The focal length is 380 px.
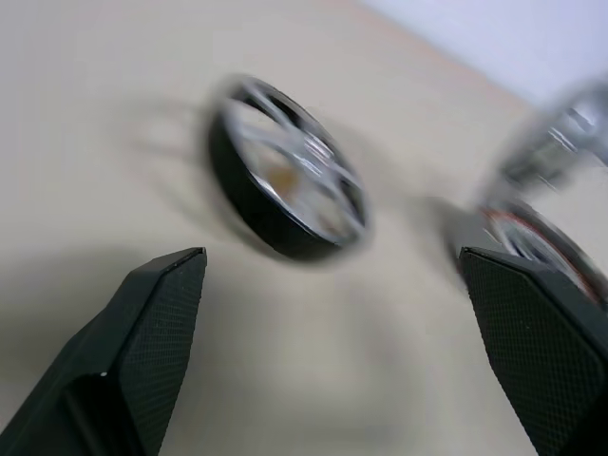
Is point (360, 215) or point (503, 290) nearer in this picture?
point (503, 290)

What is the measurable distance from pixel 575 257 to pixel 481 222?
76mm

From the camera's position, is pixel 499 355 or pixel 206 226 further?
pixel 206 226

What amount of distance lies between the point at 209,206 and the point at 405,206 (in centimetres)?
12.8

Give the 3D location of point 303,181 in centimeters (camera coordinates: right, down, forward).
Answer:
(0.0, -2.3, 17.1)

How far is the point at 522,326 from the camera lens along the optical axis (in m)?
0.074

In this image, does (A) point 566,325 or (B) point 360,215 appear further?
(B) point 360,215

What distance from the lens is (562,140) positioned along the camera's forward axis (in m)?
0.167

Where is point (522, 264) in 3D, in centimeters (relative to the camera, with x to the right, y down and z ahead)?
(4.7, 0.7, 7.8)

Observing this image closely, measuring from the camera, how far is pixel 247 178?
123 millimetres

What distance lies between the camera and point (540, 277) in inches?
2.83

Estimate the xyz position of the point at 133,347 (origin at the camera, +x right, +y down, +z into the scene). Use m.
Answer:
(-0.028, 0.019, 0.059)

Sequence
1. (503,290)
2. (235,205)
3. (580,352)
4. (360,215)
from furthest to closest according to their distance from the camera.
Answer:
(360,215) > (235,205) > (503,290) > (580,352)

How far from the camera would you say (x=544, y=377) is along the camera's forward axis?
0.067 m

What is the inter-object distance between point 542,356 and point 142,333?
0.072 meters

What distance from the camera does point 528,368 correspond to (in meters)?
0.072

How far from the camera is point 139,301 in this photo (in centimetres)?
6.7

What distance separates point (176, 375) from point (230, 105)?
96 mm

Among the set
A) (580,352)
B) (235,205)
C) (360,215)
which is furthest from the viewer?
(360,215)

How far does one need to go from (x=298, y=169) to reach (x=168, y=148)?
5.9 centimetres

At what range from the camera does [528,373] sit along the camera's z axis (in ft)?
0.235

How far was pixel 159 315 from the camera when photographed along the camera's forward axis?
2.71 inches

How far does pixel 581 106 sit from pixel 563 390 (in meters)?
0.164
